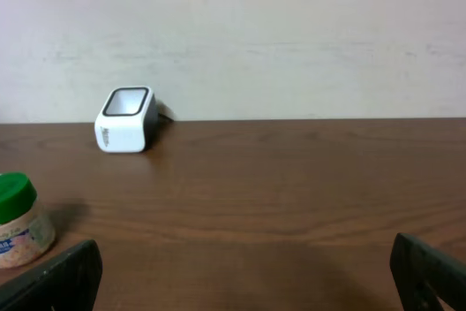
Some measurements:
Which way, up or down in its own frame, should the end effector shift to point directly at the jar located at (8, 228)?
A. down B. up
A

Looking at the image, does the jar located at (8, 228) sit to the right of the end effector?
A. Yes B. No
B

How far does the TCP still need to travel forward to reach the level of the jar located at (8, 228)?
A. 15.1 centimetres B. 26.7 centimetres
A

